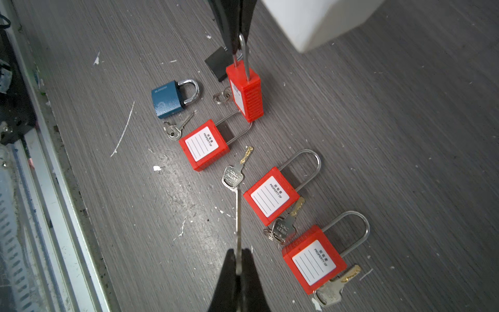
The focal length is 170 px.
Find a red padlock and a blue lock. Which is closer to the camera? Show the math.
Red padlock: at (310, 256), depth ~ 16.5 cm
Blue lock: at (169, 103), depth ~ 22.0 cm
Depths: 16.5 < 22.0
Closer: red padlock
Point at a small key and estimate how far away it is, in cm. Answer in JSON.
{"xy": [328, 294], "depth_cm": 17.5}
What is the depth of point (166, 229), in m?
0.22
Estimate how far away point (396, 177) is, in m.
0.18
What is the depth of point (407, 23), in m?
0.20
